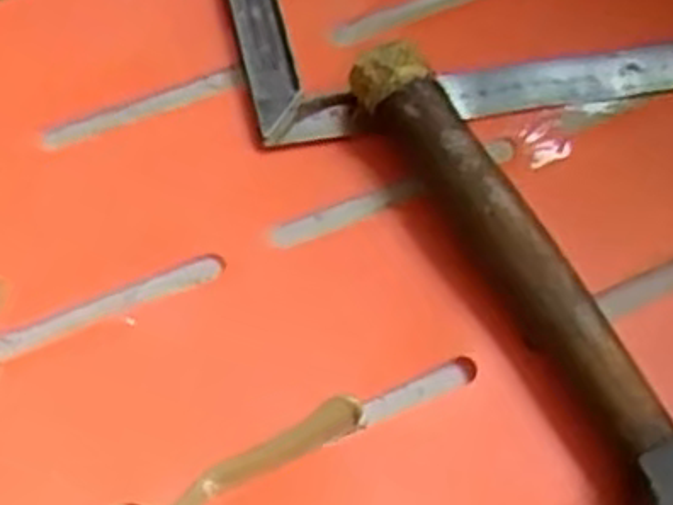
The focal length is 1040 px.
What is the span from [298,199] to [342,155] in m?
0.032

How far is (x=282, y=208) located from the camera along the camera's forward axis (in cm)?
51.9

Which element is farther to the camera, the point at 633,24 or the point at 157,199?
the point at 633,24

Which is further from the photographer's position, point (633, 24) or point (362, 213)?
point (633, 24)

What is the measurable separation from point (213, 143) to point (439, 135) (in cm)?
11.2

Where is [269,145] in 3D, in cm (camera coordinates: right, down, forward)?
(-3.4, -5.3, 52.6)

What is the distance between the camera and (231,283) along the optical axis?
0.494 m

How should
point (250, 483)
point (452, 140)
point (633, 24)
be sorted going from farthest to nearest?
point (633, 24)
point (452, 140)
point (250, 483)

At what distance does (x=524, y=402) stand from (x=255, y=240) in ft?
0.486

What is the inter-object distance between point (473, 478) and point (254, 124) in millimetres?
206

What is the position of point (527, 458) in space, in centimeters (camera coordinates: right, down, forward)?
(8.4, 9.1, 46.1)

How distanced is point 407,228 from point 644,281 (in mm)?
114

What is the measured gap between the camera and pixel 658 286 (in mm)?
502

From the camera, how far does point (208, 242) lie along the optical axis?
516 mm

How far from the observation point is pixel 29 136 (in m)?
0.529

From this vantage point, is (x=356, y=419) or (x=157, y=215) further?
(x=157, y=215)

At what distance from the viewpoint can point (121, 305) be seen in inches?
19.20

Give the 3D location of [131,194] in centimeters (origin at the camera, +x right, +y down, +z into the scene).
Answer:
(-10.4, -2.9, 52.6)

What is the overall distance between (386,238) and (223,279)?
8.0 cm

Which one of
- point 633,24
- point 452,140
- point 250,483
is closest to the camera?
point 250,483

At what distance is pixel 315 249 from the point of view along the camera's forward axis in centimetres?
50.5

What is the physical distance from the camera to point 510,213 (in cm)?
48.3

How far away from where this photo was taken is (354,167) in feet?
1.725
